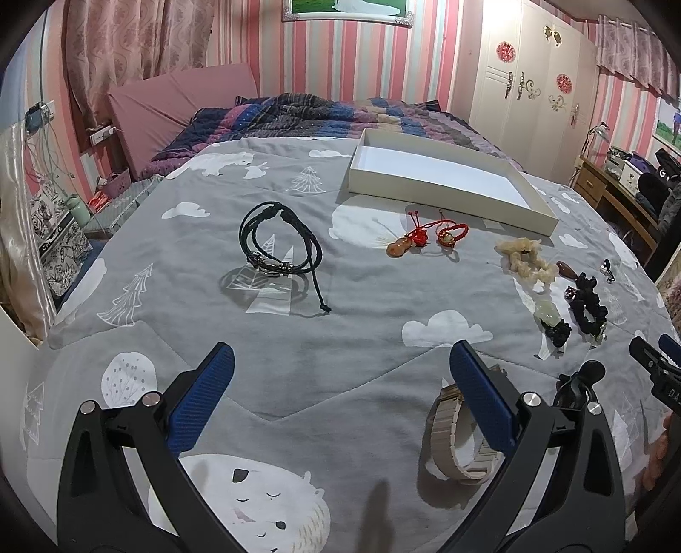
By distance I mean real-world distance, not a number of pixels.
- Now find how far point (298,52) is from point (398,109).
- Approximately 1.40 m
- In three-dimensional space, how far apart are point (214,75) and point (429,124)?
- Approximately 1.83 m
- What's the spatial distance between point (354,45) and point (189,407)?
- Approximately 3.11 m
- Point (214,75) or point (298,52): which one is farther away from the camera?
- Point (298,52)
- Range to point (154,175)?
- Approximately 1.06 m
